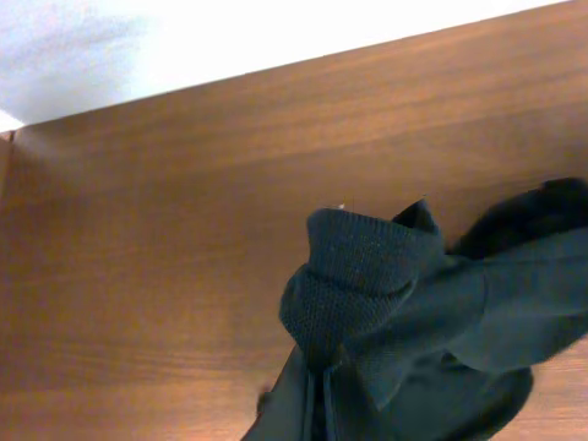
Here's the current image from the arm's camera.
In terms of distance from the camera, does the surface at x=180, y=154 exceed the surface at x=230, y=359?
a) No b) Yes
b
how far between the surface at x=69, y=202 and the surface at x=180, y=154
a) 10.9cm b) 6.2cm c) 34.5cm d) 19.4cm
d
Work out how far the surface at x=319, y=178 is from the camera's viewpoint.
a) 51.7cm b) 23.6cm
a
How far is the surface at x=114, y=268 from me, looking through this camera?
a) 36.6cm b) 23.5cm c) 57.0cm
c
I'd like the distance from the camera to the surface at x=286, y=393.
a) 13.8cm b) 6.8cm
b
Can you tell how far the surface at x=69, y=202 is from the camera?
a) 35.9cm b) 63.2cm c) 111.3cm d) 20.4cm
b
